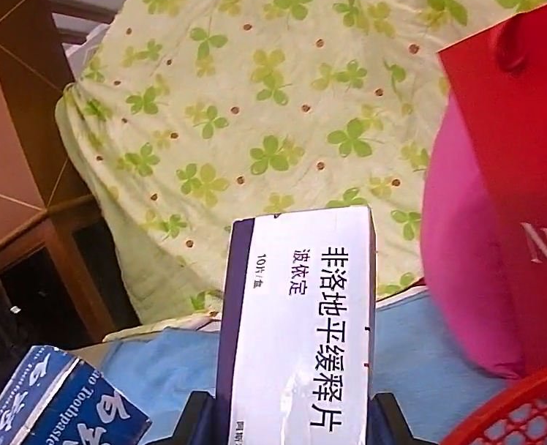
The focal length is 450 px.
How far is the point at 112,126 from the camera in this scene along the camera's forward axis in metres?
1.207

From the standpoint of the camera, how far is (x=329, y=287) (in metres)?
0.119

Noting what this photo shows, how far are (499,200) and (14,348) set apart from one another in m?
1.081

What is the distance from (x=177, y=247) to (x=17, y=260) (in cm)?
53.5

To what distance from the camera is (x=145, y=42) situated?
3.826 ft

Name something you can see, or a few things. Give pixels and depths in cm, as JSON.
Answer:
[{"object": "medicine carton", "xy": [295, 390], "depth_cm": 10.6}]

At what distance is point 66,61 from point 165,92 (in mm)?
531

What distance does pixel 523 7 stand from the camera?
0.489 metres

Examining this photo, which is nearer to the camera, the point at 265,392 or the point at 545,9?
the point at 265,392

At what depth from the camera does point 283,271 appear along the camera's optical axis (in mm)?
126

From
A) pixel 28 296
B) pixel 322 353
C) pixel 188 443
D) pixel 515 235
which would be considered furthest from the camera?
pixel 28 296

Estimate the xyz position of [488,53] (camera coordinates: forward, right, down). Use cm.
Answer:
(24.6, 13.3, -11.0)

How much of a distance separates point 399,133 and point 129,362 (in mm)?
738

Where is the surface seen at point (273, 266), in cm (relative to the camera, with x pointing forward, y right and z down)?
(12.8, 0.0, 1.3)

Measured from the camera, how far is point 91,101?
1230 mm

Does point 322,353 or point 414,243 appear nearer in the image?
point 322,353

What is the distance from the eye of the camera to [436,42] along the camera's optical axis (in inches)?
27.60

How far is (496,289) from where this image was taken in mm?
397
